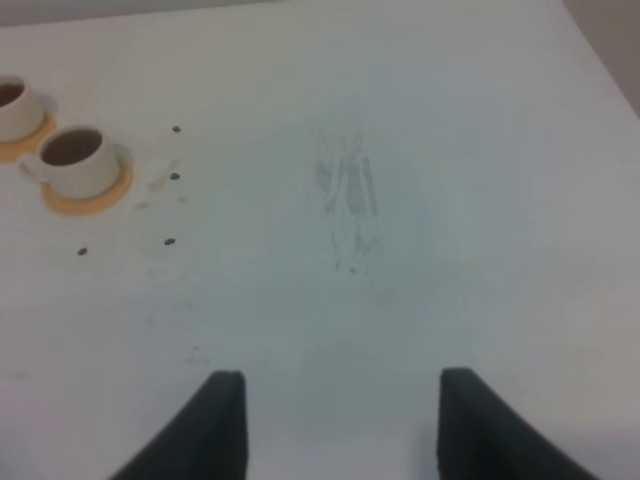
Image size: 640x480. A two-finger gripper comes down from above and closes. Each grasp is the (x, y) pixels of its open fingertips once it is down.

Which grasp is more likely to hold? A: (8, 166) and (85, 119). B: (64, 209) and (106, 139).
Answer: B

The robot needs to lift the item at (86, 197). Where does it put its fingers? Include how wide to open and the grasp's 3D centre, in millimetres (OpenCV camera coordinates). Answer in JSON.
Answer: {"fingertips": [[20, 185], [130, 157]], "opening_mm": 88, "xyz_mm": [-203, -58, 506]}

